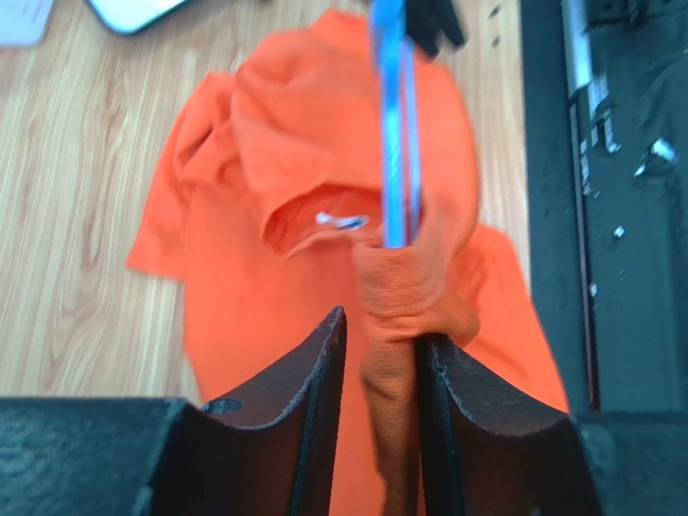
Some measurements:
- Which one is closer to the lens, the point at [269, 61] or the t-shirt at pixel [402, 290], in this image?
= t-shirt at pixel [402, 290]
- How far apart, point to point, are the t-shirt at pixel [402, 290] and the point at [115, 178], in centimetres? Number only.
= 38.5
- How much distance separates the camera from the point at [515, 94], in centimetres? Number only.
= 34.9
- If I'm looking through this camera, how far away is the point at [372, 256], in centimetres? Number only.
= 11.8
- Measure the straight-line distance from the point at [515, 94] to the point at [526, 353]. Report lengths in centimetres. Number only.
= 19.7
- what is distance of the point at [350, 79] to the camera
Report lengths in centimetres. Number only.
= 30.9
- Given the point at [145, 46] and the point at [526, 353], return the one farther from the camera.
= point at [145, 46]
